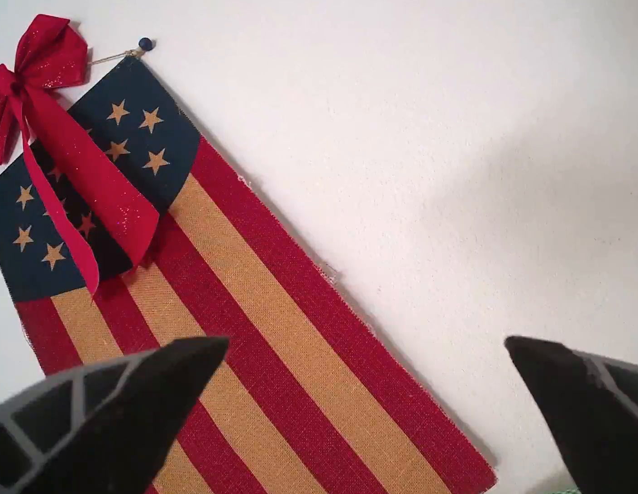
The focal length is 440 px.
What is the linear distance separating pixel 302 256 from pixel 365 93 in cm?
21.9

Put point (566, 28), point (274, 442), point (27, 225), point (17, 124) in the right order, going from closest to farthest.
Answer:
point (274, 442)
point (566, 28)
point (27, 225)
point (17, 124)

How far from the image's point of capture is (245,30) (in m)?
0.601

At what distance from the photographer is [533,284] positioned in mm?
435

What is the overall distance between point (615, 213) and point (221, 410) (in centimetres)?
47.5

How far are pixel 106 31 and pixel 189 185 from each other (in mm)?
338

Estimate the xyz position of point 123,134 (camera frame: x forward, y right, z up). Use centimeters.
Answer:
(60.1, -27.0, 15.2)

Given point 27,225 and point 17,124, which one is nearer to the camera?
point 27,225

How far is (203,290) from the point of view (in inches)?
20.18

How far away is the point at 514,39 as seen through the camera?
1.647 feet

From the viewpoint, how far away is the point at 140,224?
526 millimetres

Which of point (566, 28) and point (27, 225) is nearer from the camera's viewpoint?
point (566, 28)

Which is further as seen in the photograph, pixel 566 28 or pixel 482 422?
pixel 566 28

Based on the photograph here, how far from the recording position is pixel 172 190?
55.7cm

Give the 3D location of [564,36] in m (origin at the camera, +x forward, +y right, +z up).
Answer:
(0.488, 0.302, 0.261)

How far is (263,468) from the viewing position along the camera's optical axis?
17.79 inches

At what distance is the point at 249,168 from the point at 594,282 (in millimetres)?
414

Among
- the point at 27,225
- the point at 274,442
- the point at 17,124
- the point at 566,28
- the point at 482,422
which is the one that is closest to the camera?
the point at 482,422

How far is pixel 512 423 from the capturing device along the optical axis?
1.343 ft

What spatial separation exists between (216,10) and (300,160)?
288 mm

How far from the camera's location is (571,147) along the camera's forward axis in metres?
0.457

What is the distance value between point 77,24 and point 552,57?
73.2cm

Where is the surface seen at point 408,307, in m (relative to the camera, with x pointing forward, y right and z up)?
(0.461, 0.094, -0.065)
